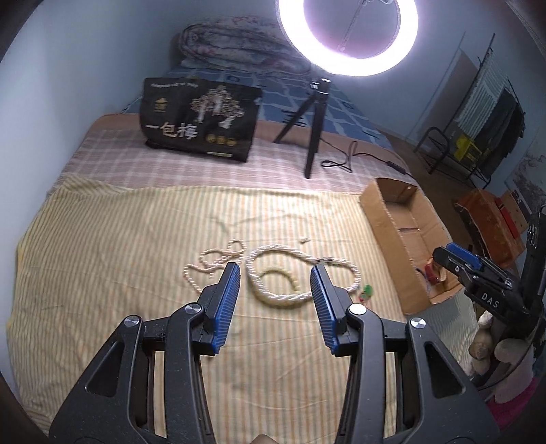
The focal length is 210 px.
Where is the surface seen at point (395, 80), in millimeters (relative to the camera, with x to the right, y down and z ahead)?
(1079, -1198, 1347)

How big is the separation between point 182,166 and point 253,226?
0.593ft

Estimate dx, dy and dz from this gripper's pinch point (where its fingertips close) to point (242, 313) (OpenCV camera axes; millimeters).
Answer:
(-38, 84, 104)

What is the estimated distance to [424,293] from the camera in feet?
0.775

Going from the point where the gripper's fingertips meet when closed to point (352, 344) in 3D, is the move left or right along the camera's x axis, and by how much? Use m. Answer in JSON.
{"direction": "right", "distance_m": 0.029}

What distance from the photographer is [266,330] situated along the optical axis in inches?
8.89

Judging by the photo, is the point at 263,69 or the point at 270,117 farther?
the point at 263,69

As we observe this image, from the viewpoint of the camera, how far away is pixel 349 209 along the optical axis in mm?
394

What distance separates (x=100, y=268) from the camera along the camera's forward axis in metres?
0.204

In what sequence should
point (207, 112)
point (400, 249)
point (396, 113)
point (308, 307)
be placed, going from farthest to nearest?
point (396, 113) > point (207, 112) > point (400, 249) > point (308, 307)

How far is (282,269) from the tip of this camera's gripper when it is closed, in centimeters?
15.2

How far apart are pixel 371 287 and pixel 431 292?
0.158m

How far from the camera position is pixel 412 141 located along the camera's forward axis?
6.075 ft

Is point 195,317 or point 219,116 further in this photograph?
point 219,116

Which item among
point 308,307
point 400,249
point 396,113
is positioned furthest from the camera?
point 396,113

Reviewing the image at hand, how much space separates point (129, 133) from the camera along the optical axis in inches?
14.91

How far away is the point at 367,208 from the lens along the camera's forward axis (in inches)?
15.03

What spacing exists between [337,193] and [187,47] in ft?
3.228

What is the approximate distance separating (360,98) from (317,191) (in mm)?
1644

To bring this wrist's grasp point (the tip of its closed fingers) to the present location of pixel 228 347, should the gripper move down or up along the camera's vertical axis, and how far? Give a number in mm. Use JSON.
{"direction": "down", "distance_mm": 116}

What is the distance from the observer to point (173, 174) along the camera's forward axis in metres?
0.340

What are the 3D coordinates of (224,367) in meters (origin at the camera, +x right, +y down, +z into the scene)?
(-0.056, 0.171, 0.187)

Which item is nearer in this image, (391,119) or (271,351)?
(271,351)

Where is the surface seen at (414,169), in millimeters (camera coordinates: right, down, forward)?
(1170, -387, 1447)

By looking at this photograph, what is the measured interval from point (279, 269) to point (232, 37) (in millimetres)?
1052

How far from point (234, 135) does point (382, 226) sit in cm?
31.1

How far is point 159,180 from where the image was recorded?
1.053 ft
